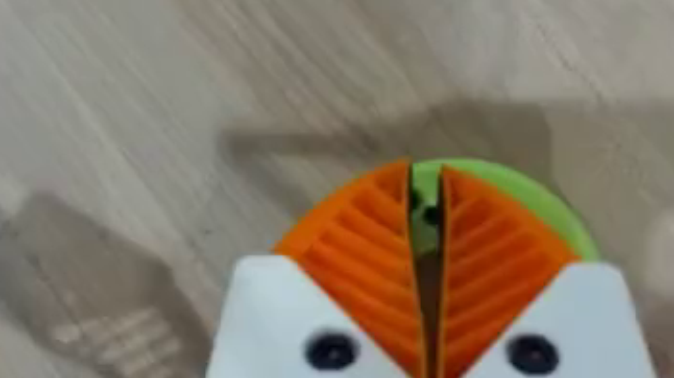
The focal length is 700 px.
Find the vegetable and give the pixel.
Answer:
(536, 210)

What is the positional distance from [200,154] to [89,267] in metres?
0.055

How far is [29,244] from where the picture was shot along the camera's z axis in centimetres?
25.1

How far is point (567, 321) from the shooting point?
14.7cm

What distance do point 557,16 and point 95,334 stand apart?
185 millimetres

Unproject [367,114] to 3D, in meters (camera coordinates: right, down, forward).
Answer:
(0.010, -0.024, 0.225)

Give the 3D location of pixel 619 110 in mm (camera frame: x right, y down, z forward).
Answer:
(87, -24, 209)

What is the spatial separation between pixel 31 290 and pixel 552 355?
0.603 ft

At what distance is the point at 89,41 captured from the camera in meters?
0.242

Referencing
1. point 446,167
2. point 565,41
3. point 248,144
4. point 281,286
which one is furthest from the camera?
point 248,144

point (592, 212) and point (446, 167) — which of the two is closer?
point (446, 167)

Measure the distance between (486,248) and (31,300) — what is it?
0.164m

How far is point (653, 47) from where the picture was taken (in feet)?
0.676

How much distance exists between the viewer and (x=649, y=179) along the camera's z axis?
8.22 inches

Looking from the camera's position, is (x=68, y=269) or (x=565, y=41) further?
(x=68, y=269)

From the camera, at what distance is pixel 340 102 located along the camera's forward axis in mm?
227

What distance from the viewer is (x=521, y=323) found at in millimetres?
148

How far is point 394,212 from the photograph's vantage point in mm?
177
